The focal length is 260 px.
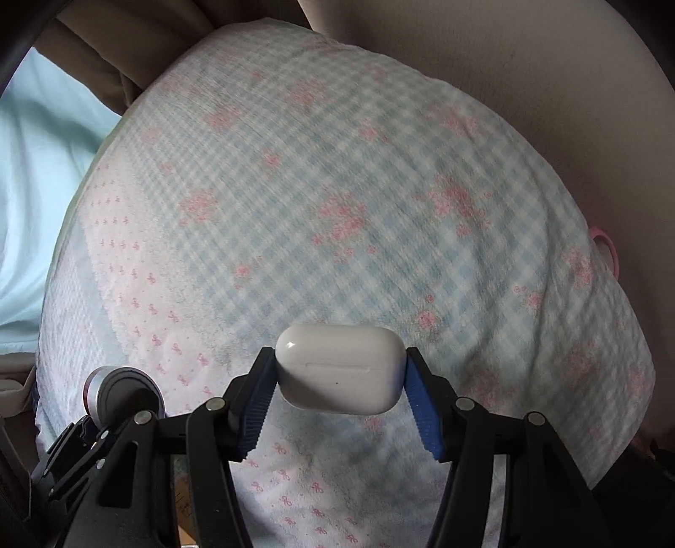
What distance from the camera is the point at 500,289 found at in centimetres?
17.7

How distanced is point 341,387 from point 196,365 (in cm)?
21.0

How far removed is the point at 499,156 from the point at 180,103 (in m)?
0.421

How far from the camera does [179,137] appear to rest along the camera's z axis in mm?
254

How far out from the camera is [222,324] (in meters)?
0.232

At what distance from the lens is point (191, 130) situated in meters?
0.249

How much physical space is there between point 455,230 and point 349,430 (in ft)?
0.627

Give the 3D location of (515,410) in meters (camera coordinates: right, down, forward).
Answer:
(0.153, 0.106, 0.165)

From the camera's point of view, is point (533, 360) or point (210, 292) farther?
point (210, 292)

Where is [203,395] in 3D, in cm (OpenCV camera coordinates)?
(-14.7, 11.8, 23.7)

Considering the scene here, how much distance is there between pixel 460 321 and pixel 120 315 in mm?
408

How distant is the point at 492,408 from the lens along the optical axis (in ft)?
0.561

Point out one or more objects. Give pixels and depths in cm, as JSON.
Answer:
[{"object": "white earbud case", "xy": [339, 367], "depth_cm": 9.8}, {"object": "checked quilt", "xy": [337, 189], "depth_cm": 20.7}]

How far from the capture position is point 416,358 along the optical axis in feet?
0.332

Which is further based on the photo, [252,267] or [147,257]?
[147,257]

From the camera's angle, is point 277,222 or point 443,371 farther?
point 277,222

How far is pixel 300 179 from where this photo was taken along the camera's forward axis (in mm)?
215

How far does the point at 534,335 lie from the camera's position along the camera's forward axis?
167mm
